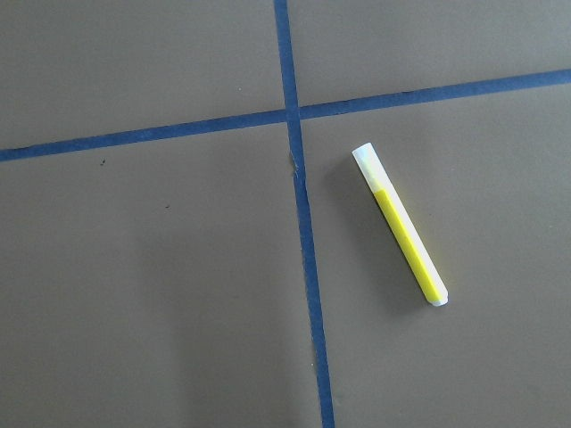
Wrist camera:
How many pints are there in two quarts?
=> Four pints
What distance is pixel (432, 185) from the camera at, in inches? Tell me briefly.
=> Roughly 12.4 inches from the viewpoint.
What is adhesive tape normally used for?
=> Sticking or marking things
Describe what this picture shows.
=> A slim yellow and white stick-shaped object lies on a plain grey surface divided by crossing blue lines.
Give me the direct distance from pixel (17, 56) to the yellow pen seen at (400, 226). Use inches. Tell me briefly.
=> Best guess: 13.4 inches.
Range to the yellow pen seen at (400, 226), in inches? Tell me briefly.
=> Maybe 12.1 inches.
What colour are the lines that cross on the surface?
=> The crossing lines are blue.
